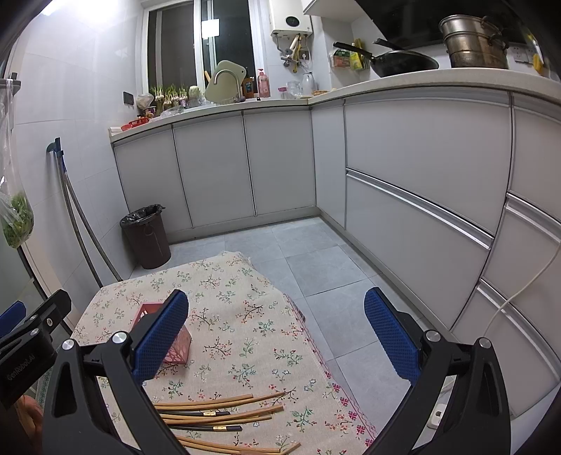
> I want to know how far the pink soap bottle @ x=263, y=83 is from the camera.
57.5 inches
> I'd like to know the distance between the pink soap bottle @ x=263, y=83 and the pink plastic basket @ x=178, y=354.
72.0 inches
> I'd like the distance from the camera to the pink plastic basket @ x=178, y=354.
12.1 inches
